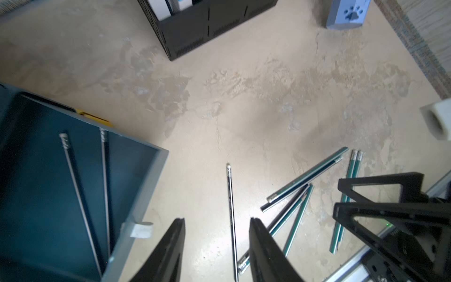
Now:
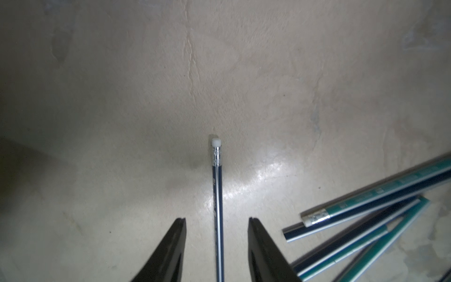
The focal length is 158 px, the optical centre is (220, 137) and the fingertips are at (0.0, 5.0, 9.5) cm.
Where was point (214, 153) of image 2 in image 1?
[228, 170]
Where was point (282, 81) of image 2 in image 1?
[251, 142]
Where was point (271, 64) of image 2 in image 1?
[246, 137]
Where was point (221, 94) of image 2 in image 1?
[229, 148]
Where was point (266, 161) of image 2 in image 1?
[249, 174]
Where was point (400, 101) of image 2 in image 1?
[292, 148]
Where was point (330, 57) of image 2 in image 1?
[266, 134]
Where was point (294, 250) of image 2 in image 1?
[267, 217]
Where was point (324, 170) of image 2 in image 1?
[272, 176]
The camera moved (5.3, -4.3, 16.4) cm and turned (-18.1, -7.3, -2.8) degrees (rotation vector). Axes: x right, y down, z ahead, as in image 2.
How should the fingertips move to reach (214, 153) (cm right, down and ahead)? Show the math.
Match in image 1: (228, 170)
Lens distortion: small
Corrected for the turn = (228, 170) rotated by (18.1, 7.3, 2.8) degrees = (248, 120)
Shift in x = 248 - 214 = 34 px
Pixels from centre = 248 - 220 = 28 px
Depth = (focal length * move right - pixels from centre * move ahead) / shift = (158 * 5.3 - 28 * 16.4) / 34 = (837.4 - 459.2) / 34 = 378.2 / 34 = 11.1 cm
Right of the camera = (x - centre x) * depth / focal length = (214 - 220) * 11.1 / 158 = -0.4 cm
Down from the camera = (y - centre y) * depth / focal length = (153 - 137) * 11.1 / 158 = 1.1 cm
Offset = (right, down, depth) - fingertips = (-0.4, 1.1, 11.1) - (0.0, 5.0, 9.5) = (-0.4, -3.9, 1.6) cm
Is that point where the fingertips would close? no
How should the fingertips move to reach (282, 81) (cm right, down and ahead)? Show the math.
Match in image 1: (251, 142)
Lens distortion: small, but non-square pixels can throw off triangulation
Depth by eye: about 10.4 cm
Right of the camera: about 4.1 cm
Down from the camera: about -3.5 cm
Offset = (right, down, depth) - fingertips = (4.1, -3.5, 10.4) - (0.0, 5.0, 9.5) = (4.1, -8.5, 0.9) cm
Is that point where the fingertips would close? no
